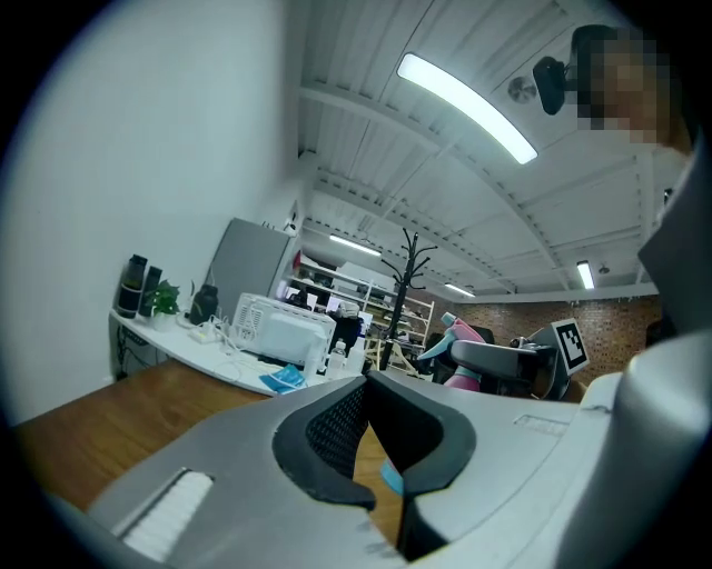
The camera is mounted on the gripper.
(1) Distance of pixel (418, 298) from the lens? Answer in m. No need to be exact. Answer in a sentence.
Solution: It's about 3.9 m away.
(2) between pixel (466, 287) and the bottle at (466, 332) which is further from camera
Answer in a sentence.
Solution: Pixel (466, 287) is the farther one.
